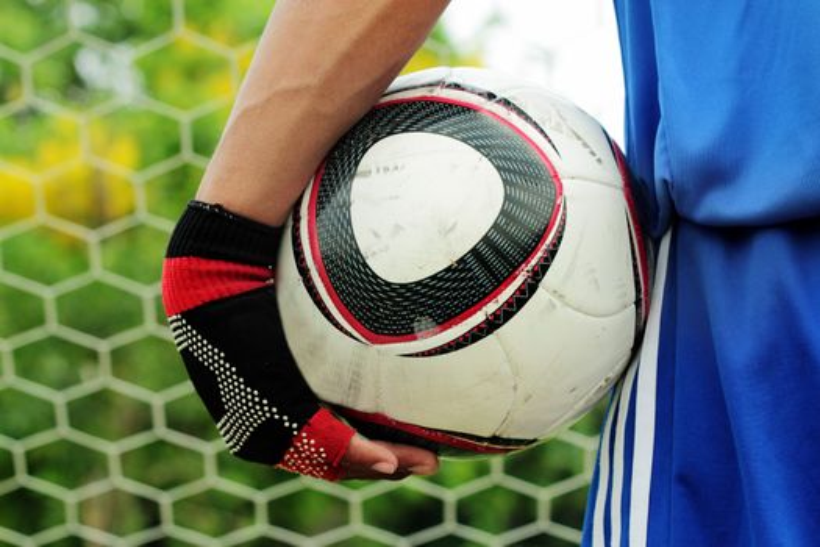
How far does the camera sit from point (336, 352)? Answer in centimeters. approx. 90.9 centimeters
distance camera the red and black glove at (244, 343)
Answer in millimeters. approx. 904 millimeters
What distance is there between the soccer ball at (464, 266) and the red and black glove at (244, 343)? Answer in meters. approx. 0.132 meters
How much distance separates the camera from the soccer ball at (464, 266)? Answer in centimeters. approx. 88.6 centimeters
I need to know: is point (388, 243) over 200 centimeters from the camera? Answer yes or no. no
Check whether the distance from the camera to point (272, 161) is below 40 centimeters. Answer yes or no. no
